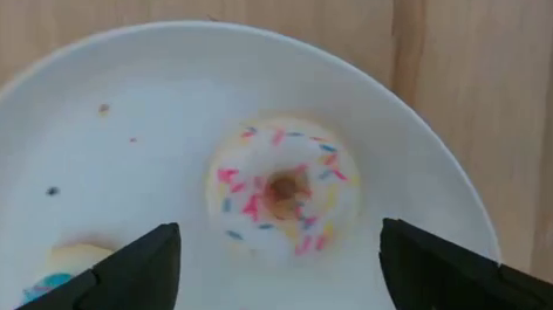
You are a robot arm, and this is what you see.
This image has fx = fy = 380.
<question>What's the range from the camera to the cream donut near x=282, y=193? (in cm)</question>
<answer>~13 centimetres</answer>
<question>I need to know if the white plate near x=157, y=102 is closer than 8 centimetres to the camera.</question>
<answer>nope</answer>
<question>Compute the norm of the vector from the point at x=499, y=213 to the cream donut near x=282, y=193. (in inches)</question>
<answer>~3 inches</answer>
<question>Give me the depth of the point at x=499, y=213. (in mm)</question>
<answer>~134 millimetres</answer>
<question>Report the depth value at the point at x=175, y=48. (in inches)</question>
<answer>~5 inches</answer>
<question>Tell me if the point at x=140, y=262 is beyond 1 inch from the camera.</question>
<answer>yep</answer>
